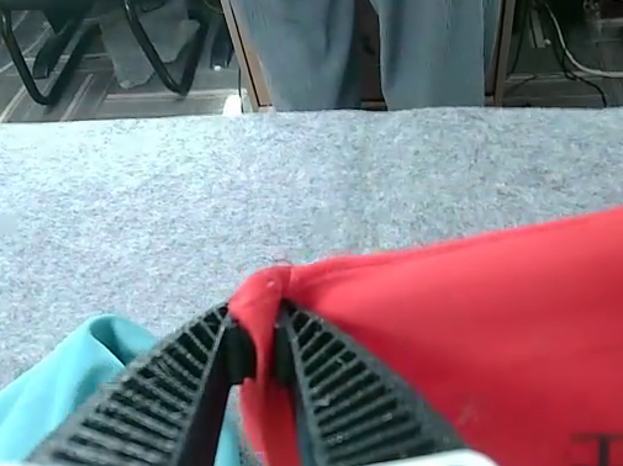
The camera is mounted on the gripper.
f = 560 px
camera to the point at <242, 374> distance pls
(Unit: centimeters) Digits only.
11.8

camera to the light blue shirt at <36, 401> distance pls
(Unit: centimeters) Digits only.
22.7

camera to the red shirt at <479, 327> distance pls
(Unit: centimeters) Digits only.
12.8

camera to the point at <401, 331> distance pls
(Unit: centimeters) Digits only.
12.8

